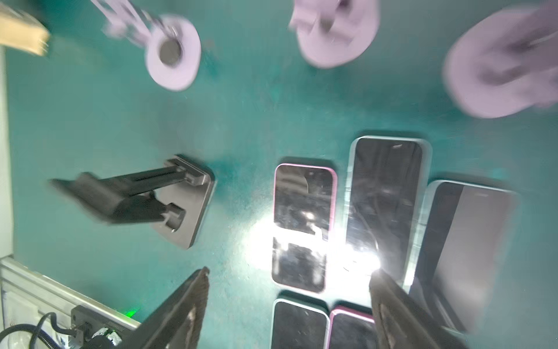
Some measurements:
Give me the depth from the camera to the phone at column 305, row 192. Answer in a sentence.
The camera sees the phone at column 305, row 192 at a depth of 23.7cm.
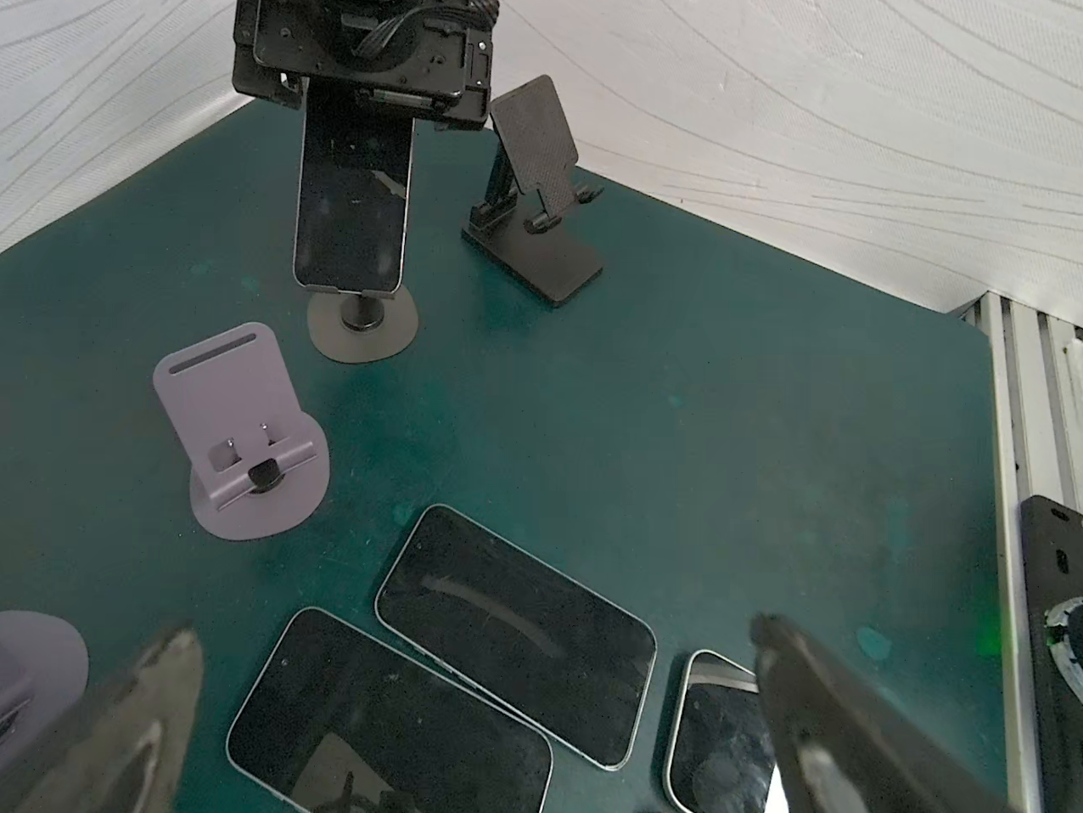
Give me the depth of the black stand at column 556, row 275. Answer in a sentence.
The camera sees the black stand at column 556, row 275 at a depth of 47.9cm.
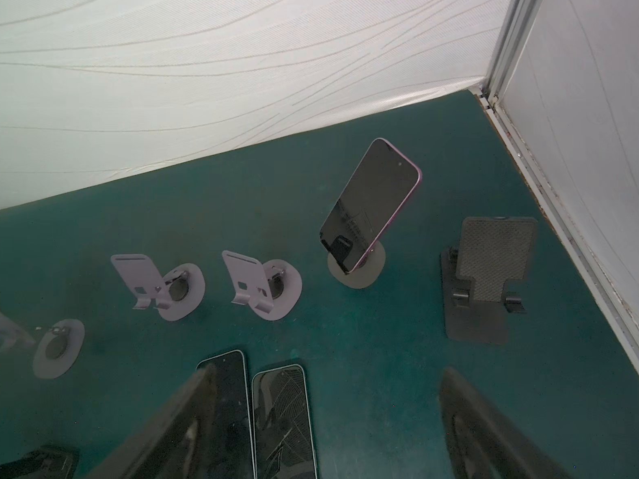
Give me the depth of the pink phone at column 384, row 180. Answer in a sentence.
The camera sees the pink phone at column 384, row 180 at a depth of 30.1cm.
